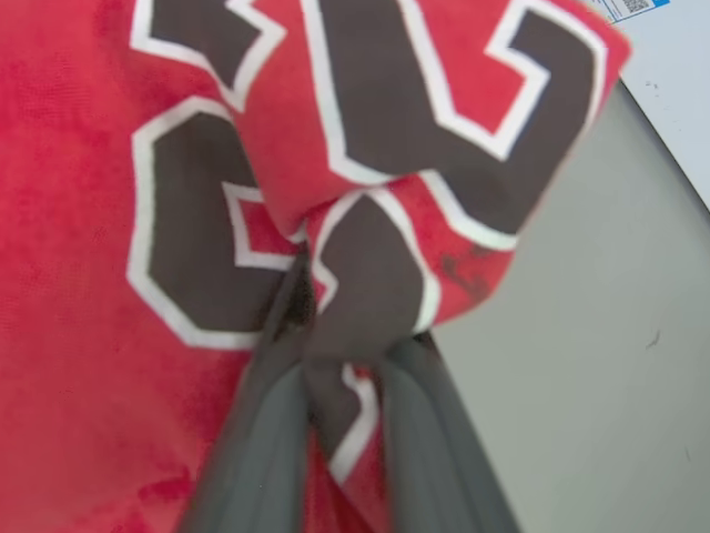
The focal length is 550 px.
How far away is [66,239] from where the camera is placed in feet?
0.403

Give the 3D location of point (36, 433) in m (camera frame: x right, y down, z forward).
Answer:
(-0.079, 0.041, 0.133)

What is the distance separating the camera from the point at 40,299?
0.127 metres

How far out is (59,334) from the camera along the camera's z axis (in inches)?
5.01

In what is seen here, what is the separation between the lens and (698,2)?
2.034 feet

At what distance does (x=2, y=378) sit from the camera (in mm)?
130

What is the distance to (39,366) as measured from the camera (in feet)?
0.425

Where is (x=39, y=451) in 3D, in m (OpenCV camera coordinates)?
(-0.079, 0.046, 0.134)

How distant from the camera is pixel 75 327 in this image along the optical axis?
0.413 ft

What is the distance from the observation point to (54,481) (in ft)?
0.450

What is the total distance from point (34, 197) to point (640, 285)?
0.801 metres
